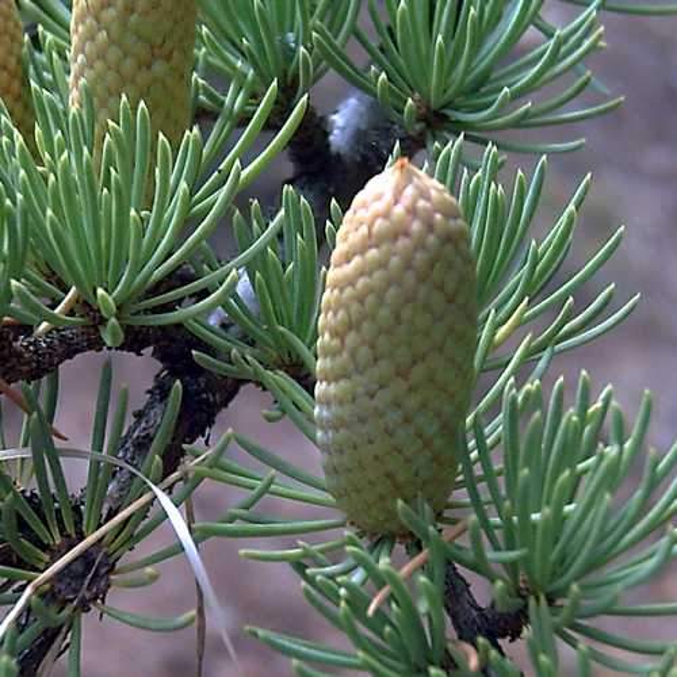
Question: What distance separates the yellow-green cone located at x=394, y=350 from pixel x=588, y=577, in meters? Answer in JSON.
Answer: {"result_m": 0.03}

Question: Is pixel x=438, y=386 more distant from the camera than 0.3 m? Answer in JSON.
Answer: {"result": false}

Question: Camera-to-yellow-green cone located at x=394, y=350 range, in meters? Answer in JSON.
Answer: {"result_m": 0.18}

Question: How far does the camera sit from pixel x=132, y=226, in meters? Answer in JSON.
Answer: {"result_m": 0.19}

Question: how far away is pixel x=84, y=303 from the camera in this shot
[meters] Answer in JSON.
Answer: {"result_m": 0.20}

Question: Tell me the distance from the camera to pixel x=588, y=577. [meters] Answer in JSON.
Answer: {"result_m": 0.19}

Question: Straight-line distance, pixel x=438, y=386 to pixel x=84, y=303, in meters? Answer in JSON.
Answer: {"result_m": 0.04}

